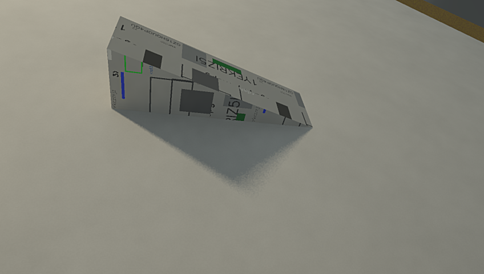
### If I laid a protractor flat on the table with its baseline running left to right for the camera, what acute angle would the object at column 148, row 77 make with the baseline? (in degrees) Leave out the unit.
6

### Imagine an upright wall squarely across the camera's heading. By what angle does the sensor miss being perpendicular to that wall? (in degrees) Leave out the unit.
49

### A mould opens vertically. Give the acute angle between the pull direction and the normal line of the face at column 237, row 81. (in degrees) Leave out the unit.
17

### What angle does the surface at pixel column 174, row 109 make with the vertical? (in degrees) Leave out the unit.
0

